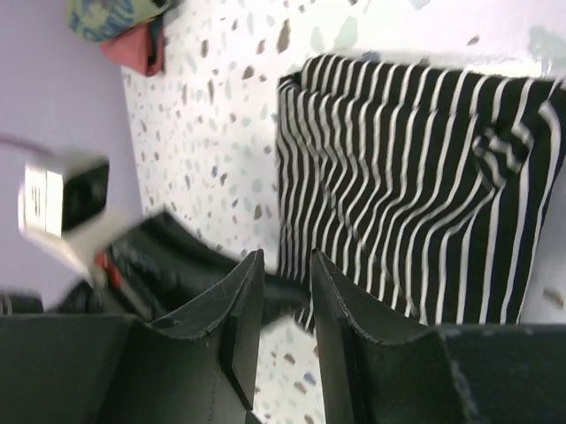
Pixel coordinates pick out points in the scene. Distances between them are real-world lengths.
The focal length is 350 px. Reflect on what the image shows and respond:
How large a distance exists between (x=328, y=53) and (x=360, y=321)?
0.216 metres

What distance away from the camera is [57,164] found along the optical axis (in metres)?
0.188

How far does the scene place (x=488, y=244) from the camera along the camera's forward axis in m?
0.168

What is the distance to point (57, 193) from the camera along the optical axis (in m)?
0.190

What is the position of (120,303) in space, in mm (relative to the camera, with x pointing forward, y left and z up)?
(204, 100, -51)

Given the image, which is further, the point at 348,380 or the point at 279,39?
the point at 279,39

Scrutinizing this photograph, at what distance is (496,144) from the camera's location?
0.158 meters

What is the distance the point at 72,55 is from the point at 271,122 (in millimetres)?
515

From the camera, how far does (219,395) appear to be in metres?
0.064

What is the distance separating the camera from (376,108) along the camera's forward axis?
20.0cm

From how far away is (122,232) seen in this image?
22.6 cm

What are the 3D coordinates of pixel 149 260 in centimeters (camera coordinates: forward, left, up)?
(20.8, 8.5, -2.6)

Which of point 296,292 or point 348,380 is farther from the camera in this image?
point 296,292

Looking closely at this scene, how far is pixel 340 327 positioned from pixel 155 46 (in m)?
0.497

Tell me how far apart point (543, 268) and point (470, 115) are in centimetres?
8.2

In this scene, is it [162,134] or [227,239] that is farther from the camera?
[162,134]

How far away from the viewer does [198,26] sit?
376 mm
